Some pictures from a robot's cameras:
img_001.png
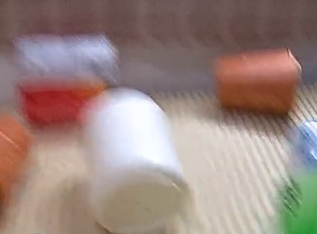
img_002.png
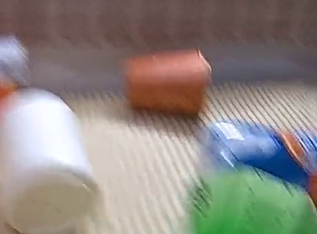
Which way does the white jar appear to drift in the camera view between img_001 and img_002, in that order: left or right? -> left
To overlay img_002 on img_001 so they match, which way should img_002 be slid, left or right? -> right
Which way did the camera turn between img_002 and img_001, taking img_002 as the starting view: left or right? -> left
